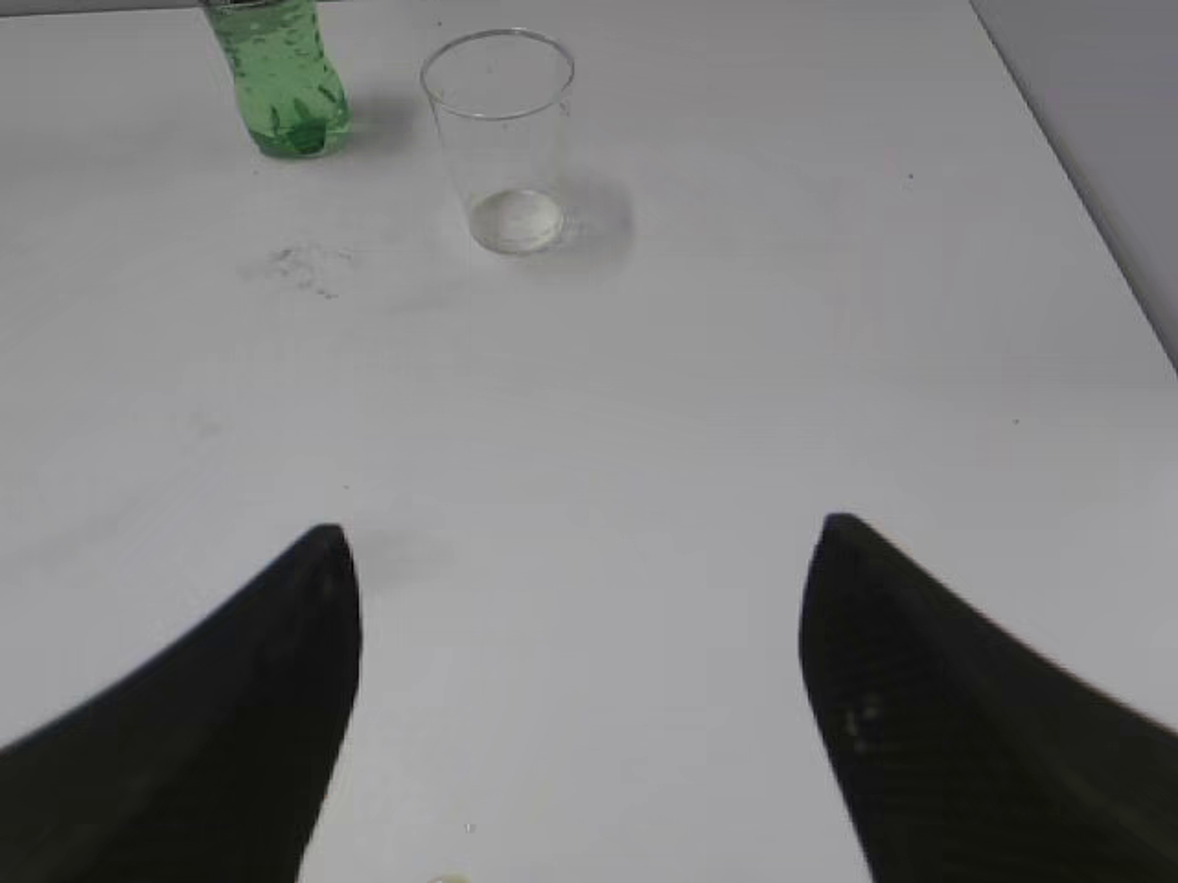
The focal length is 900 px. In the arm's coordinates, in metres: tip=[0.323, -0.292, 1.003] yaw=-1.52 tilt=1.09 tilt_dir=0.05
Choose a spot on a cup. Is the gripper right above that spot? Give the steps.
Cup: pixel (497, 83)
Spot straight below the gripper: below the image
Error right in the image ≈ -0.037 m
Error up in the image ≈ 0.361 m
Image right, in the arm's axes = (cos(yaw), sin(yaw)) = (cos(-1.52), sin(-1.52)) = (0.051, -0.999)
Image up, in the arm's axes = (-sin(yaw), cos(yaw)) = (0.999, 0.051)
Move = error right × image right + error up × image up = -0.037 × (0.051, -0.999) + 0.361 × (0.999, 0.051) = (0.359, 0.055) m
Target = tip + move = (0.323, -0.292) + (0.359, 0.055) = (0.682, -0.237) m
Length of the move = √(0.359² + 0.055²) = 0.363 m
Lined up (within 0.02 m)? 0.363 ≥ 0.02, so no
